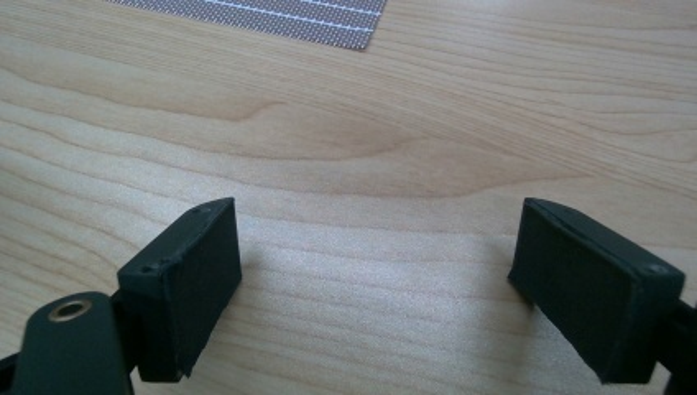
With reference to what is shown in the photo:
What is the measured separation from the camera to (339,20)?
0.154m

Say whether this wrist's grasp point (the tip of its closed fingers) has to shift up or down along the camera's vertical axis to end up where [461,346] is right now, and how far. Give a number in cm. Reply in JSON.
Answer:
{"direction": "down", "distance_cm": 3.0}

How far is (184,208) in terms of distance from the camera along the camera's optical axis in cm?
11.1

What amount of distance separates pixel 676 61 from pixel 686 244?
0.084 metres

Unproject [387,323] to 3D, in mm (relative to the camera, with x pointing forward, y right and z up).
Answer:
(95, 11, -33)

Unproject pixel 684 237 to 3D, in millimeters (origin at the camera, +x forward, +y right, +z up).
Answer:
(107, 101, -12)

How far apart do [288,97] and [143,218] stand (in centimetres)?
6.4

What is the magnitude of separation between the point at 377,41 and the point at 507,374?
0.127m

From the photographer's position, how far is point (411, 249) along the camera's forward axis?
104 millimetres

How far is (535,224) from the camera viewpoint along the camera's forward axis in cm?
8.1

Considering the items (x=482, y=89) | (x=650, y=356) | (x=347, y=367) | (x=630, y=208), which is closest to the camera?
(x=650, y=356)

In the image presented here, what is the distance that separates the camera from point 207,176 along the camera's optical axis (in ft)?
0.382

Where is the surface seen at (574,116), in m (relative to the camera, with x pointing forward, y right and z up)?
(0.129, 0.083, 0.030)

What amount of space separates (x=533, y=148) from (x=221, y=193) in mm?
106

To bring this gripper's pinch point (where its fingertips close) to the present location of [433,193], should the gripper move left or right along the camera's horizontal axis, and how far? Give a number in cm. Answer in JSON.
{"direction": "right", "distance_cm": 1.8}

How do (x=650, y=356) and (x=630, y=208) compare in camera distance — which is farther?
(x=630, y=208)

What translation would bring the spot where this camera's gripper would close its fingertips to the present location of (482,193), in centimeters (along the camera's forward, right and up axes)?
(0.1, 3.4, 1.0)

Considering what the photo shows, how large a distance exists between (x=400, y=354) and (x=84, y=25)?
183mm

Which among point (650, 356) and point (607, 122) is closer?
point (650, 356)

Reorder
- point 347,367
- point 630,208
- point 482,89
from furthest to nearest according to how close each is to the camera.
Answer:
point 482,89 → point 630,208 → point 347,367

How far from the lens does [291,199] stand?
0.368 feet

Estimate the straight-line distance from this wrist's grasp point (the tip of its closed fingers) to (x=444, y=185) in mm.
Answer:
26

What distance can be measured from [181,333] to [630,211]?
12.9cm

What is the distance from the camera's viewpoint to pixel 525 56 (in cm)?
14.4

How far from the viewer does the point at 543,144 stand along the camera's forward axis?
0.123 m

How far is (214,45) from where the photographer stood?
0.147 metres
